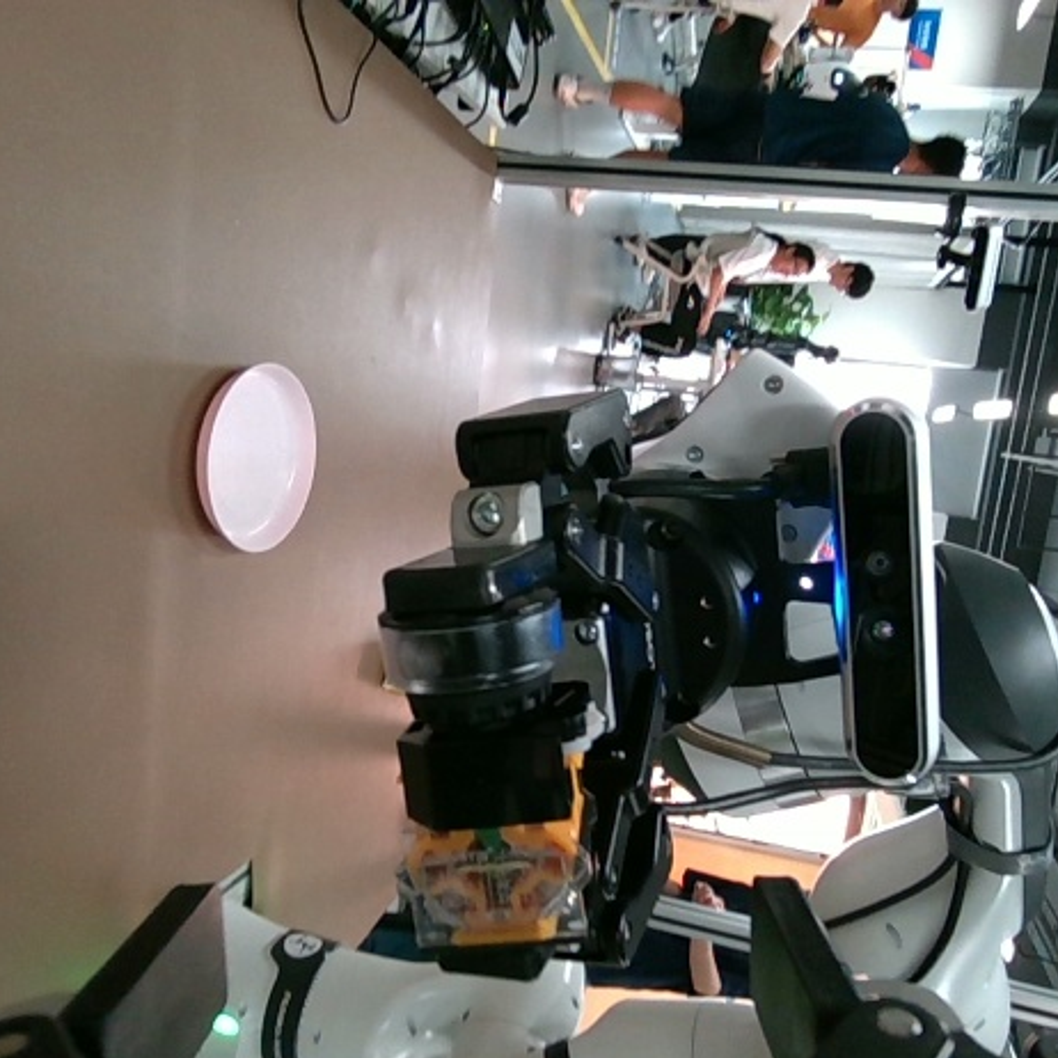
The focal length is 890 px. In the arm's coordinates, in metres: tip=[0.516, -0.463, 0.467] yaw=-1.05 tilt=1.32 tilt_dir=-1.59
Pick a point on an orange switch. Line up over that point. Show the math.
Orange switch: pixel (498, 882)
Where the gripper would land: (494, 895)
Offset right in the image ≈ -0.008 m
Offset up in the image ≈ 0.015 m
Image right, in the arm's axes = (cos(yaw), sin(yaw)) = (cos(-1.05), sin(-1.05)) = (0.498, -0.867)
Image up, in the arm's axes = (-sin(yaw), cos(yaw)) = (0.867, 0.498)
Move = offset right × image right + offset up × image up = -0.008 × (0.498, -0.867) + 0.015 × (0.867, 0.498) = (0.009, 0.014) m
Goal = tip + move = (0.516, -0.463) + (0.009, 0.014) = (0.525, -0.449) m
Distance to move = √(0.009² + 0.014²) = 0.017 m
Lined up before the move (within 0.02 m)? 0.017 < 0.02, so yes
